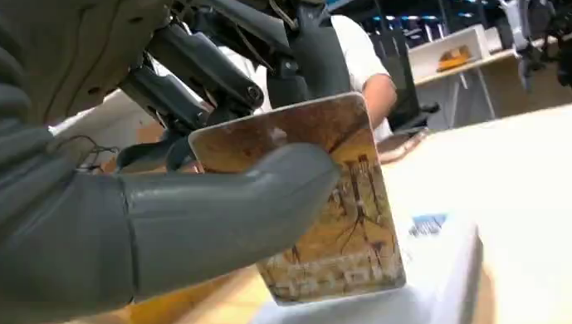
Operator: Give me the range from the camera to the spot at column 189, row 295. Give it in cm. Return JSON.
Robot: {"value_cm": 26.3}
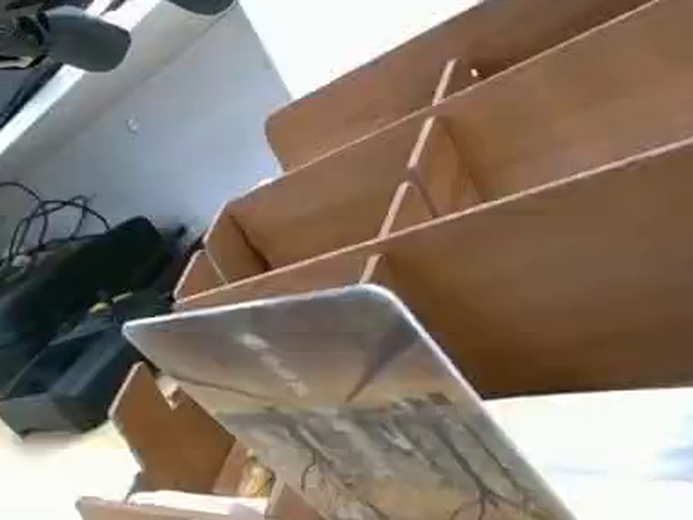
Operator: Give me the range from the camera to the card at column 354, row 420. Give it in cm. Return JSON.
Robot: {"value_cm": 11.7}
